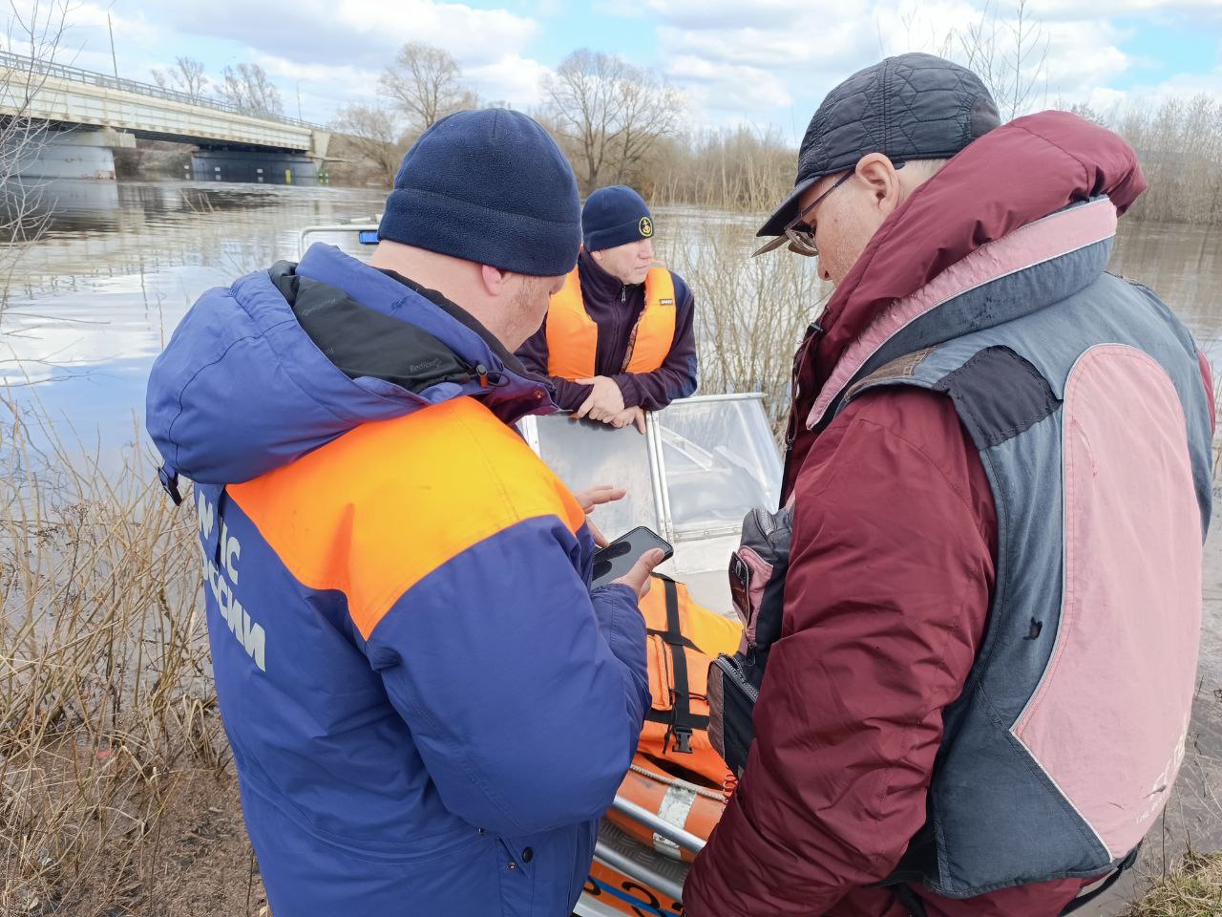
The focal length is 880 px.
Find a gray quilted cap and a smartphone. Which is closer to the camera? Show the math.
Gray quilted cap: pixel (890, 120), depth ≈ 86.2 cm
Smartphone: pixel (626, 554), depth ≈ 120.4 cm
Comparison: 86.2 < 120.4
Answer: gray quilted cap
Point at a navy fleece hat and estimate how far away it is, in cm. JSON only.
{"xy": [488, 195], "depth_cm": 81.3}
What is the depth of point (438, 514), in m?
0.687
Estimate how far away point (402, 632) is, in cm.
68.5
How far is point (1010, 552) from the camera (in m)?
0.716
